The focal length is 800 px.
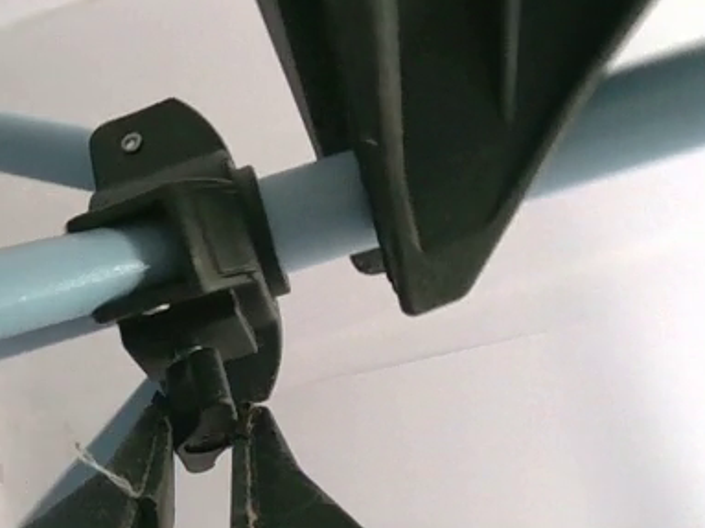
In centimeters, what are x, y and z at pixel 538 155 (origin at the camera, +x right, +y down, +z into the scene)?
(3.0, -1.8, 13.9)

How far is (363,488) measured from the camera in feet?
1.948

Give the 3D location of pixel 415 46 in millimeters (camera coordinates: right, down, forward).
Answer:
(9, -33, 126)

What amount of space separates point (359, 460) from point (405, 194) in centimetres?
49.4

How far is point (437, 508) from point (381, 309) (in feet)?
0.519

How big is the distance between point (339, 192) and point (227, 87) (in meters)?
0.600

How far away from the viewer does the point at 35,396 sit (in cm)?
61.7

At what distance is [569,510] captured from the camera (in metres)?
0.585

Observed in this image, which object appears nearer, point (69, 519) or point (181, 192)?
point (69, 519)

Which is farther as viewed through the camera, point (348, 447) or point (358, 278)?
point (358, 278)

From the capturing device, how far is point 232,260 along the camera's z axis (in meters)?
0.127

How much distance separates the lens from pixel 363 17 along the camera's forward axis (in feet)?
0.387

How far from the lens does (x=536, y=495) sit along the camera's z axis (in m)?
0.589

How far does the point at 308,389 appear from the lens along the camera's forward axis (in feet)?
2.039

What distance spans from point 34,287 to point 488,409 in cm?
53.5

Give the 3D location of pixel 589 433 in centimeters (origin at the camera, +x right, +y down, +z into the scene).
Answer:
(17.2, 12.5, 60.4)

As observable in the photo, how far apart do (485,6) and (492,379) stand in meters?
0.516

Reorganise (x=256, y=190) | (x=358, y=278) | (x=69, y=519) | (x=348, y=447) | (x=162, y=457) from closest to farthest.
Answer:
(x=69, y=519) < (x=162, y=457) < (x=256, y=190) < (x=348, y=447) < (x=358, y=278)

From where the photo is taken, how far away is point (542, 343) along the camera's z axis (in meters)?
0.629

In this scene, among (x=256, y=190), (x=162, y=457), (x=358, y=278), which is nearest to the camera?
(x=162, y=457)

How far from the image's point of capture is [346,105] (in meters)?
0.128

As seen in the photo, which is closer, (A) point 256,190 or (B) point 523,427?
(A) point 256,190

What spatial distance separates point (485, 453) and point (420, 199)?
497 millimetres
